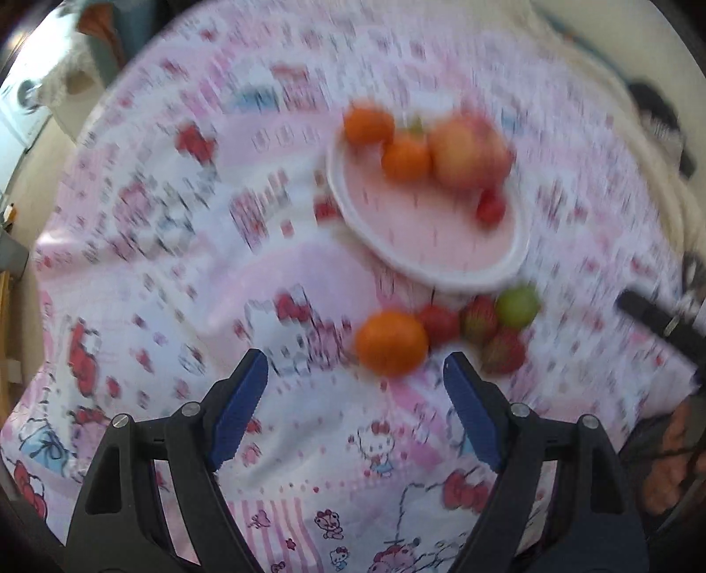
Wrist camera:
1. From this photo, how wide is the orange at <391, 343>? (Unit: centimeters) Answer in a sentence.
Side to side, the width of the orange at <391, 343> is about 4.4 cm.
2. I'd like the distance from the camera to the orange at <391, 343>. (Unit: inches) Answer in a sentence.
The orange at <391, 343> has a depth from the camera of 6.0 in.
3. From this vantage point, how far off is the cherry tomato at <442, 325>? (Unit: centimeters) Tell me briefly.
The cherry tomato at <442, 325> sits 17.4 cm from the camera.
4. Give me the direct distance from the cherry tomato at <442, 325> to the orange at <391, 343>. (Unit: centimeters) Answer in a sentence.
The vector from the cherry tomato at <442, 325> to the orange at <391, 343> has a length of 4.4 cm.
